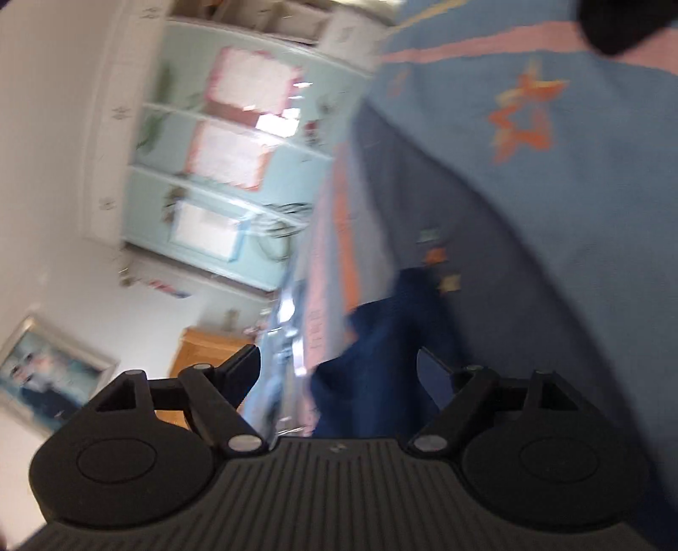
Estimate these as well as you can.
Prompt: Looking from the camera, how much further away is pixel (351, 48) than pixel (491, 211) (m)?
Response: 1.51

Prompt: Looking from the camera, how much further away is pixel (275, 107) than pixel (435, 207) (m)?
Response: 1.64

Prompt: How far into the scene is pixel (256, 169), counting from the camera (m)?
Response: 2.26

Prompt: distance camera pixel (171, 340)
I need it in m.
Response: 2.06

